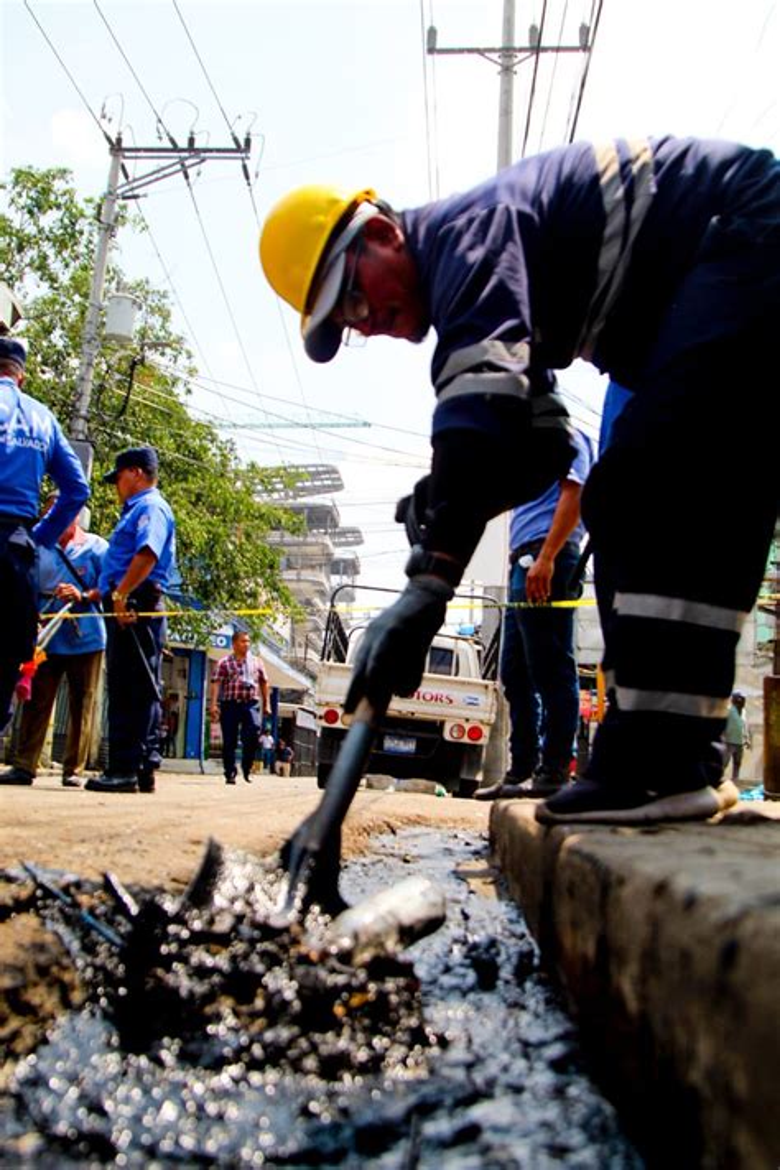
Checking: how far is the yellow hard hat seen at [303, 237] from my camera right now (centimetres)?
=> 203.6 centimetres
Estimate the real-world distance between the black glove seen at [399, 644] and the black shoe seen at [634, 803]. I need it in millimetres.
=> 428 millimetres
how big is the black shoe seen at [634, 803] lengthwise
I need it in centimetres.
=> 29.9 centimetres
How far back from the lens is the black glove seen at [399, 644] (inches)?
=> 69.1 inches
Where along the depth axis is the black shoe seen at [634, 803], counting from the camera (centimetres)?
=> 180.4 centimetres
